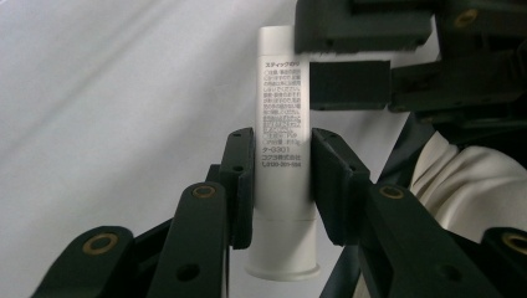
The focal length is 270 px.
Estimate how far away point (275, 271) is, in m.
0.088
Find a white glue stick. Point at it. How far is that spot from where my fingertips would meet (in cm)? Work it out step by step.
Where the fingertips would meet: at (288, 164), depth: about 11.2 cm
White glue stick: at (282, 112), depth: about 8.8 cm
Ahead = object depth - fingertip depth = 8.8 - 11.2 = -2.4 cm
Right of the fingertips: about -0.4 cm
Down from the fingertips: about -1.8 cm
Straight-line distance = sqrt(ahead^2 + right^2 + down^2) = sqrt((-2.4)^2 + (-0.4)^2 + (-1.8)^2) = 3.0 cm
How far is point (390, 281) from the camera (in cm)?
6.4
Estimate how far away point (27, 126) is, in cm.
10.5
